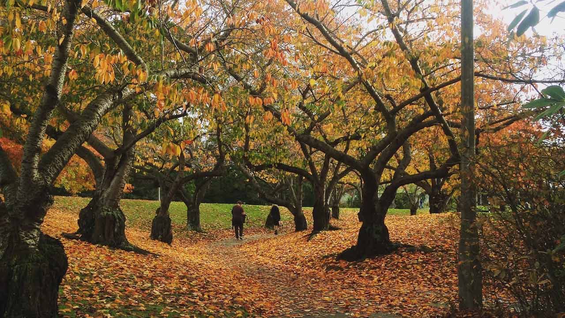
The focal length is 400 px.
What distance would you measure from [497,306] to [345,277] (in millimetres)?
6164

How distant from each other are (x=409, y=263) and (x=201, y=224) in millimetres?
19171

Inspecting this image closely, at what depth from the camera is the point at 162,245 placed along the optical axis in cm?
1639

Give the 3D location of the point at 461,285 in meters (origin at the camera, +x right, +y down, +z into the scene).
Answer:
(2.55, 1.81, 5.77)

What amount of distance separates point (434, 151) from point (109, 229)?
1058 cm

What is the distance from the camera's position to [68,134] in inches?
219

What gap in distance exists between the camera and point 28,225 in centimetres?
488

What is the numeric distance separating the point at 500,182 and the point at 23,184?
557 centimetres

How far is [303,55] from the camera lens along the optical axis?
1096 centimetres

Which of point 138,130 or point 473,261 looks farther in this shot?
point 138,130

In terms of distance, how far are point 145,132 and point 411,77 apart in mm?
7241

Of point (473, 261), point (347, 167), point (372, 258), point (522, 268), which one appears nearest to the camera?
point (522, 268)

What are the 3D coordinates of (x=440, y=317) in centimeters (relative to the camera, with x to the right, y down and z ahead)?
(230, 231, 589)

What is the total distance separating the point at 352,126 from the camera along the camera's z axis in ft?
46.0

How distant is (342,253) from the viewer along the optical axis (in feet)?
41.7

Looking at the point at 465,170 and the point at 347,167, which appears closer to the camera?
the point at 465,170

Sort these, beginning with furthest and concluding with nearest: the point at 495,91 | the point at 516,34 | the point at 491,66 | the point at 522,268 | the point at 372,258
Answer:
the point at 495,91, the point at 372,258, the point at 491,66, the point at 522,268, the point at 516,34

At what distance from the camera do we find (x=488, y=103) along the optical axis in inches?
534

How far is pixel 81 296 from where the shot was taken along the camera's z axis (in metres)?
6.39

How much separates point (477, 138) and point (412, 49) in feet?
9.91

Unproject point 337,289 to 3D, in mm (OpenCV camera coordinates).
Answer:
(1314, 3108, 9672)

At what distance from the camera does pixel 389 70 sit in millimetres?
8156

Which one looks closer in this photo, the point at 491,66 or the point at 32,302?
the point at 32,302
